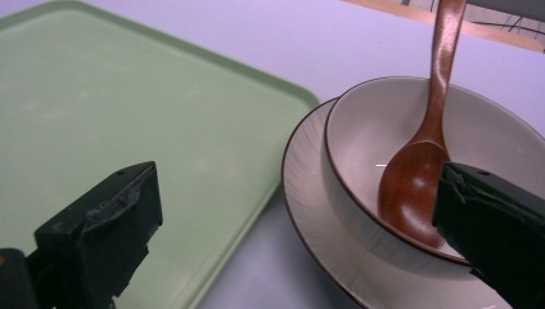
Which is nearer to the camera, would you say: the spot at (436, 286) or the bowl near (386, 121)? Answer in a sentence.
Answer: Of the spot at (436, 286) and the bowl near (386, 121), the camera is closer to the spot at (436, 286).
Which one is more distant from the lens: the spot at (325, 134) or the spot at (144, 211)? Answer in a sentence.
Answer: Of the spot at (325, 134) and the spot at (144, 211), the camera is farther from the spot at (325, 134).
Please tell me the depth of the spot at (125, 218) as seen from the camera. Tell me briefly.
Answer: The depth at the spot at (125, 218) is 0.070 m.
Need depth of the spot at (474, 83) from the camera. Answer in a sentence.
Answer: From where the picture was taken, the spot at (474, 83) is about 0.300 m away.
The spot at (514, 79) — depth? Answer in a sentence.
Answer: Relative to the camera, the spot at (514, 79) sits at a depth of 0.307 m.
Give the depth of the spot at (88, 22) relative to the camera. Answer in a sentence.
Answer: The camera sees the spot at (88, 22) at a depth of 0.339 m.
